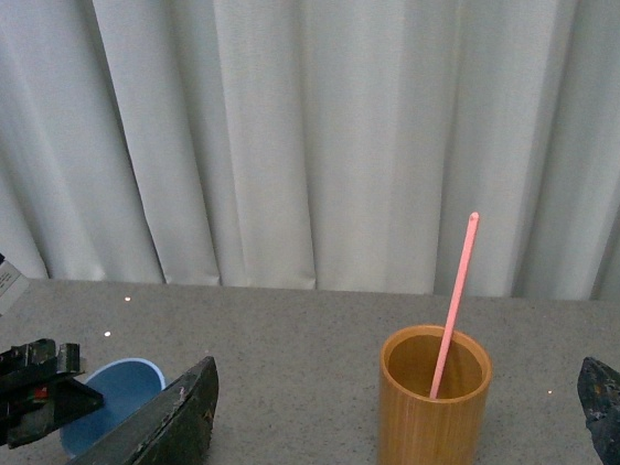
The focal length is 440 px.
Query: Work out how far left or right the salmon-pink chopstick is from the claw. In cm, please. Use signs: + is right.
Result: +8.5
Query: State the distance between the gripper fingertips and the cup @ x=427, y=438. In cm, please.
Result: 23.8
Query: tcp to the salmon-pink chopstick along the approach axis, how far
In cm, please.
Result: 23.7
